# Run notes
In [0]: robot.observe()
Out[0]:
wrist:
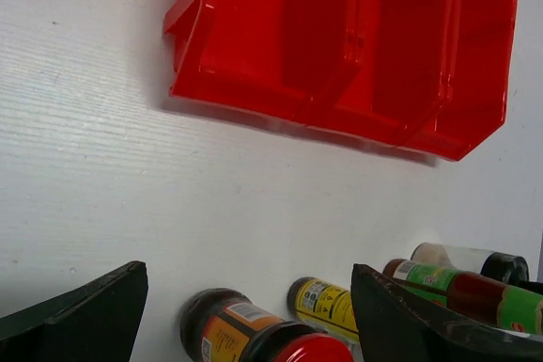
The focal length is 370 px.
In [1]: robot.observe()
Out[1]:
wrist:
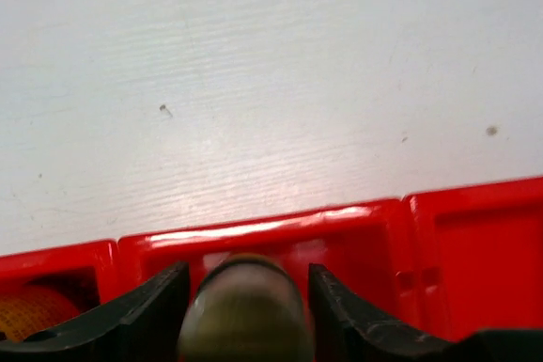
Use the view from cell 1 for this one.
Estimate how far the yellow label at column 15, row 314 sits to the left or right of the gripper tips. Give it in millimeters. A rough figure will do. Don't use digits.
Left: ninety millimetres
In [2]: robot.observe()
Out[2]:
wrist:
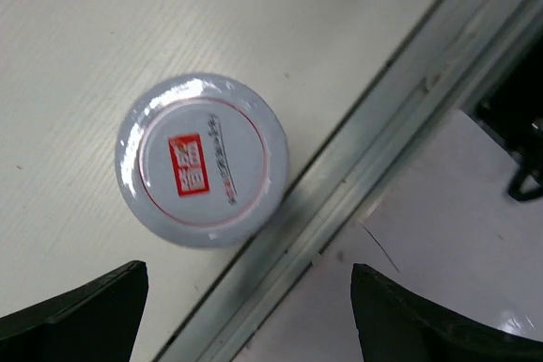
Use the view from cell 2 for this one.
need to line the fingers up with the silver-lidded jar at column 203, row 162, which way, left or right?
Left
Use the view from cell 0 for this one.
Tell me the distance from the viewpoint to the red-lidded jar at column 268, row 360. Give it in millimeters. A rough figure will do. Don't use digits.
Two hundred three millimetres
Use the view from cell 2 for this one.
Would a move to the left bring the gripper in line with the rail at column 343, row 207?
No
